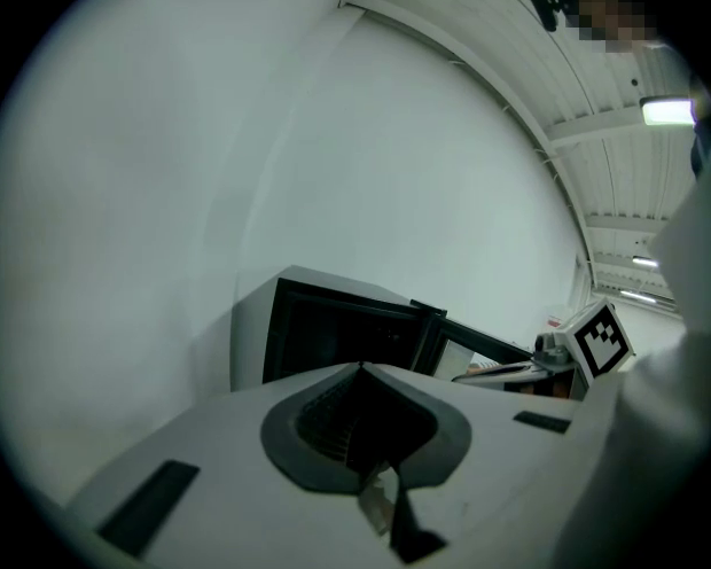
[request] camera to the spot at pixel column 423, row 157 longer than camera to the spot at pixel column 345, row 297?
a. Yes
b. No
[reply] a
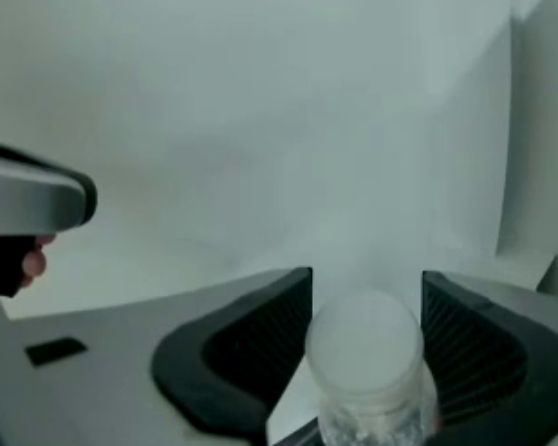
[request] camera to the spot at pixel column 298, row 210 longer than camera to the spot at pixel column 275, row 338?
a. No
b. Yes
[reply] b
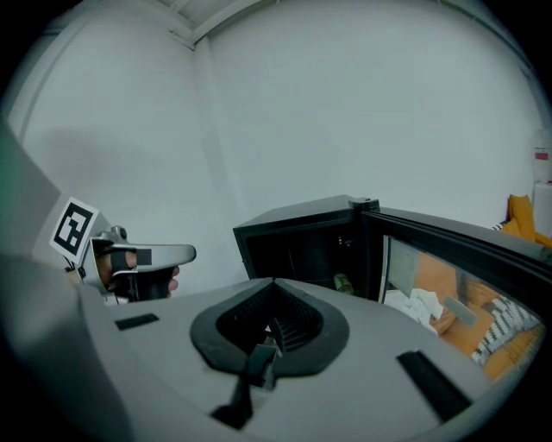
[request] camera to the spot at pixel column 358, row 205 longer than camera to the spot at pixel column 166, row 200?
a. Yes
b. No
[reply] b
